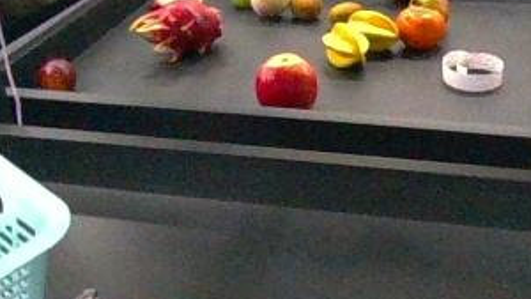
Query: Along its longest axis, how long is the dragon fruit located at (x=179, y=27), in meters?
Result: approximately 0.144 m
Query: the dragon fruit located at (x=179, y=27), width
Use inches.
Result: approximately 3.9 in
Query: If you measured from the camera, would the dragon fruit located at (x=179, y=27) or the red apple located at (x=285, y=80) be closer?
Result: the red apple
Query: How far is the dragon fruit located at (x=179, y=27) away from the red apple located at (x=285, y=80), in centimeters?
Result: approximately 30.5 cm
